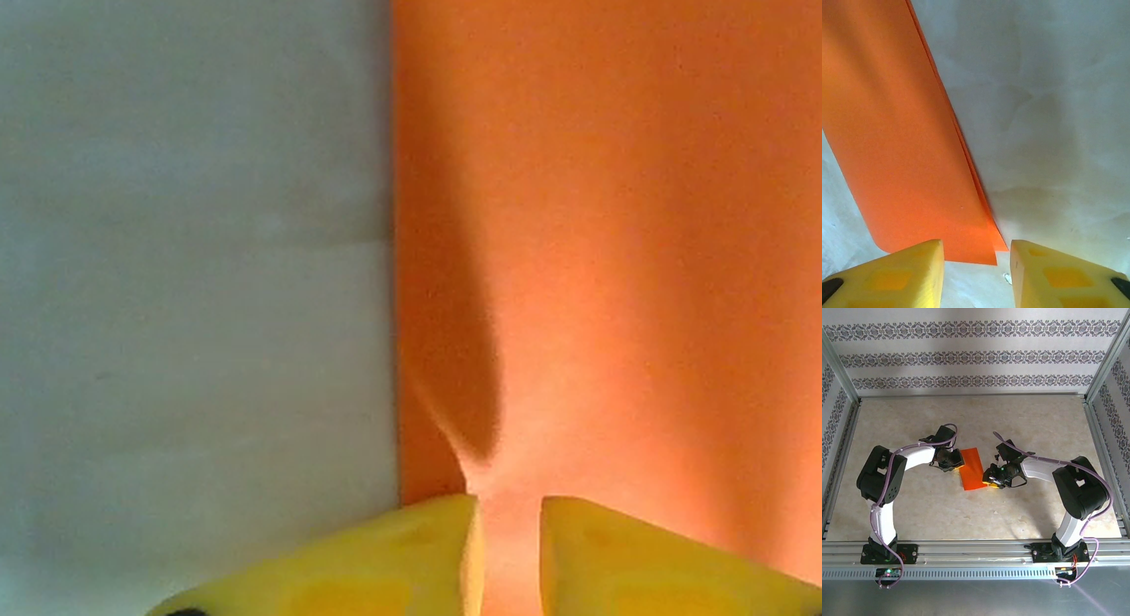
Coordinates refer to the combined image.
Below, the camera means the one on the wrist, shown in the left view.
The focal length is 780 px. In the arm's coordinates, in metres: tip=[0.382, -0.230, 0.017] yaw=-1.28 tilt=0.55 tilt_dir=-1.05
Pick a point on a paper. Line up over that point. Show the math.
Paper: at (694, 165)
Spot straight below the gripper: (501, 523)
Offset right in the image ≈ 0.024 m
Offset up in the image ≈ 0.043 m
Image right, in the arm's axes = (cos(yaw), sin(yaw)) = (cos(-1.28), sin(-1.28)) = (0.287, -0.958)
Image up, in the arm's axes = (-sin(yaw), cos(yaw)) = (0.958, 0.287)
Move = offset right × image right + offset up × image up = 0.024 × (0.287, -0.958) + 0.043 × (0.958, 0.287) = (0.048, -0.011) m
New position = tip + move = (0.382, -0.230) + (0.048, -0.011) = (0.430, -0.241) m
Distance to move = √(0.048² + (-0.011)²) = 0.049 m
Already lined up (within 0.02 m)? 0.049 ≥ 0.02, so no
